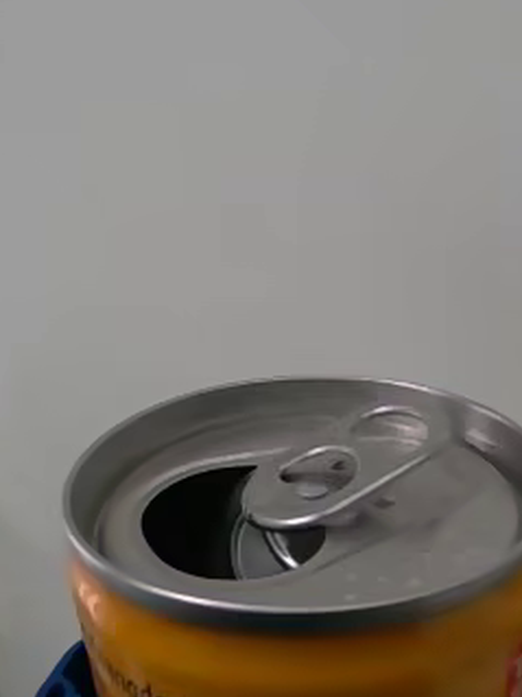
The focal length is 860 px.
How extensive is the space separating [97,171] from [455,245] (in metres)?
0.270

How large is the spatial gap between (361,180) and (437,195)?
4.5 cm

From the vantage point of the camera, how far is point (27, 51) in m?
0.601

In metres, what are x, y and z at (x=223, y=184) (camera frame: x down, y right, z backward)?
(-0.098, -0.021, -0.517)

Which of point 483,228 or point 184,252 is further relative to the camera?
point 184,252

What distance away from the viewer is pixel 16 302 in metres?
0.696

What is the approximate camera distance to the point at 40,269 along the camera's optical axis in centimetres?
66.3

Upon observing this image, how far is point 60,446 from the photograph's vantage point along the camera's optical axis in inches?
28.18

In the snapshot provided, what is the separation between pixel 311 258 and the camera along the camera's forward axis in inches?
19.39

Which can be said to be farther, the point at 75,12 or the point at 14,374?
the point at 14,374

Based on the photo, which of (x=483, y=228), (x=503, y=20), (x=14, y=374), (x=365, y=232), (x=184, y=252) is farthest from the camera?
(x=14, y=374)

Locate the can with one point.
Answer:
(328, 671)

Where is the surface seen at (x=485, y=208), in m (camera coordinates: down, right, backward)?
(-0.069, 0.112, -0.419)

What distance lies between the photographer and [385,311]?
0.473m

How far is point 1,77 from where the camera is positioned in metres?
0.625

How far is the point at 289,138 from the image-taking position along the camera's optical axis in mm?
477

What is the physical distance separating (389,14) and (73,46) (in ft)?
0.796

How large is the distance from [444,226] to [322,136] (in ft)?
0.279
